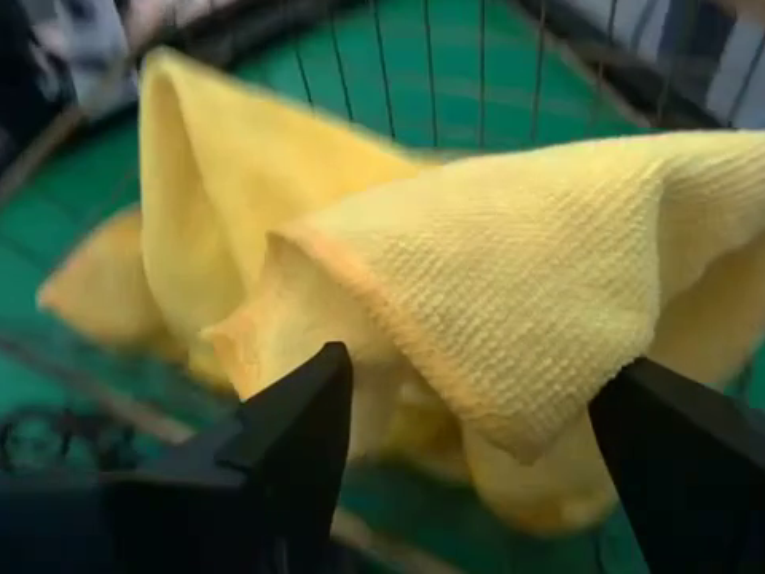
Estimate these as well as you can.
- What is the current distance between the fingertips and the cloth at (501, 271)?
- Approximately 2.7 cm.
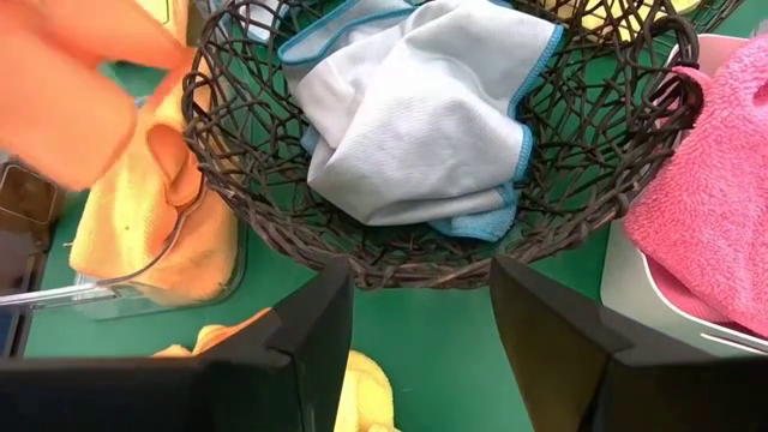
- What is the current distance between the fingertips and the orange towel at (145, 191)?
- Approximately 22.5 cm.
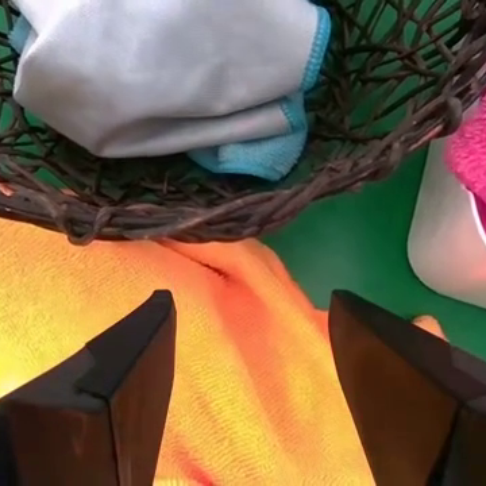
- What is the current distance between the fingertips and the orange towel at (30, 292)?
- Approximately 12.6 cm.
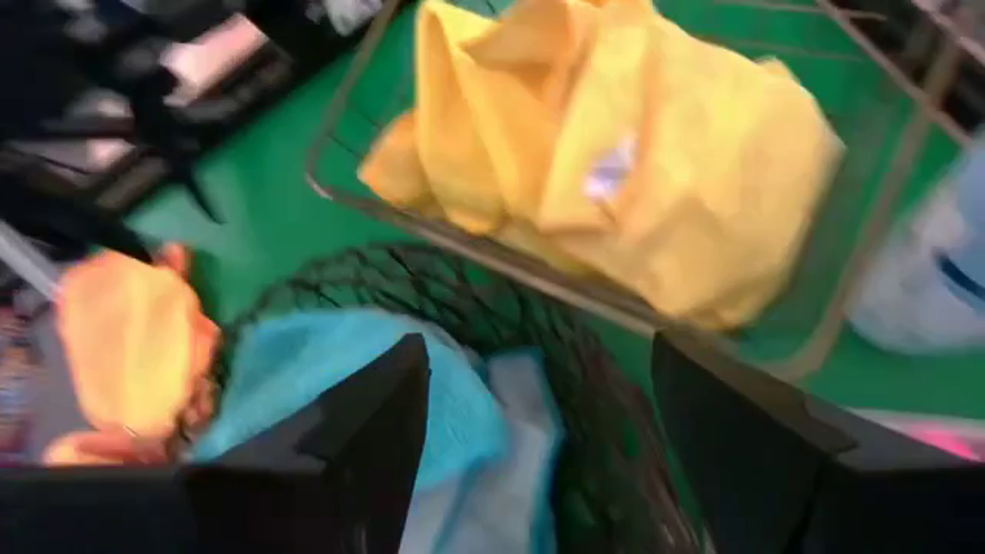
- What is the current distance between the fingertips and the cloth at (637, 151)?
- Approximately 16.8 cm.
